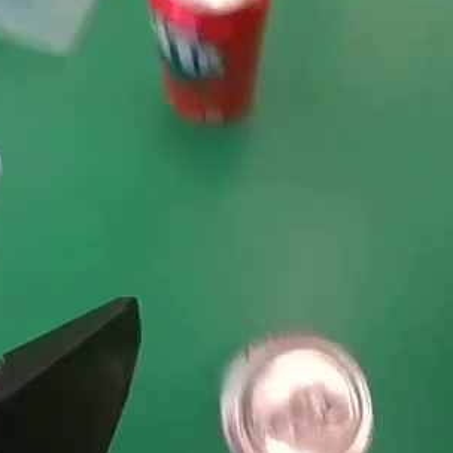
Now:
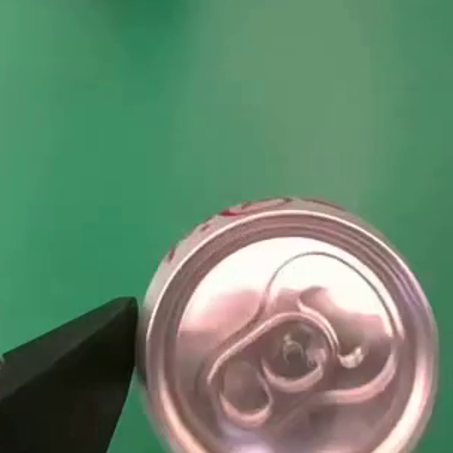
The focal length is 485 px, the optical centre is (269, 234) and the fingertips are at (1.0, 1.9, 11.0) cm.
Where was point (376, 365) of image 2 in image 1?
[342, 419]
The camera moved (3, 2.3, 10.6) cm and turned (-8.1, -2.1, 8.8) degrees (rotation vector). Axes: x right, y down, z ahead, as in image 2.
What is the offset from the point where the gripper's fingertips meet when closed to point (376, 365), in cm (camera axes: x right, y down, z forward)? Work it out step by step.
In image 1: (342, 419)
Lens distortion: too large to triangulate
Estimated depth ≈ 9.7 cm
Right of the camera = (x - centre x) × depth / focal length = (376 - 269) × 9.7 / 485 = 2.1 cm
Down from the camera = (y - centre y) × depth / focal length = (365 - 234) × 9.7 / 485 = 2.6 cm
Offset = (right, down, depth) - fingertips = (2.1, 2.6, 9.7) - (1.0, 1.9, 11.0) = (1.1, 0.7, -1.3) cm
Would the fingertips close on that exact spot? yes
